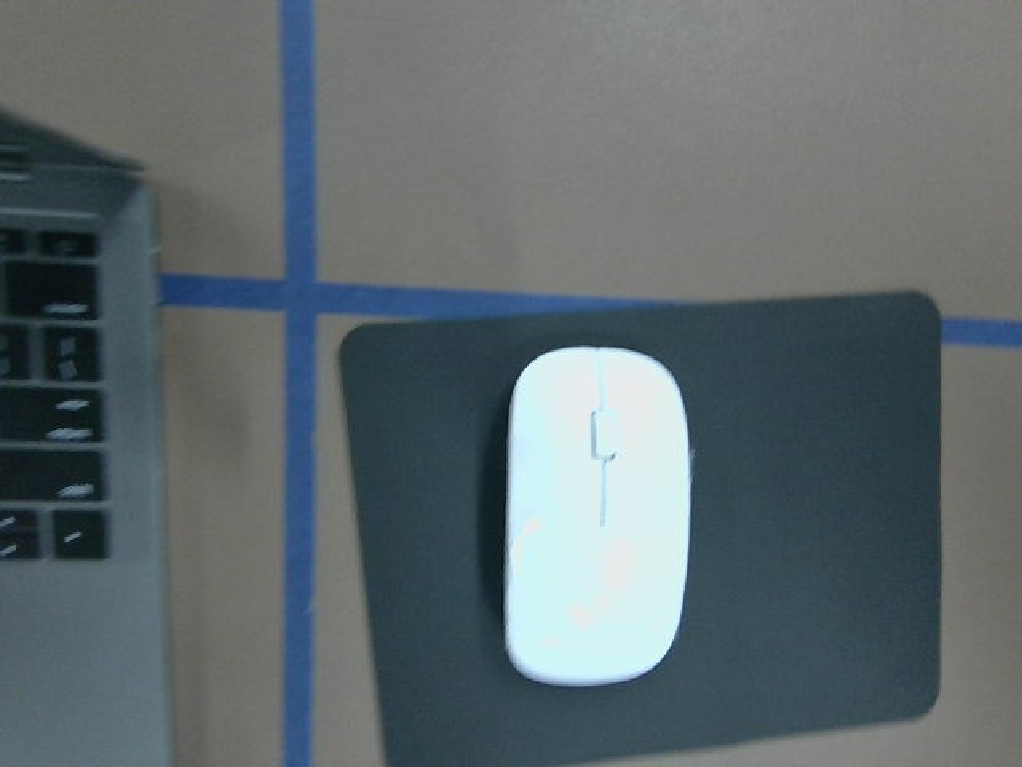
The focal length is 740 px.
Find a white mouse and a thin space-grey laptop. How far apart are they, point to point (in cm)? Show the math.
White mouse: pixel (598, 430), depth ≈ 23.1 cm
Thin space-grey laptop: pixel (83, 547), depth ≈ 22.9 cm
Gap in the image plane ≈ 16.3 cm
Depth gap = 23.1 - 22.9 = 0.2 cm
Total distance = √(gap in the image plane² + depth gap²) = √(16.3² + 0.2²) = 16.3 cm
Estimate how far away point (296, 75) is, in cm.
22.8
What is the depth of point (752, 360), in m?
0.257
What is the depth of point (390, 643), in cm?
25.3
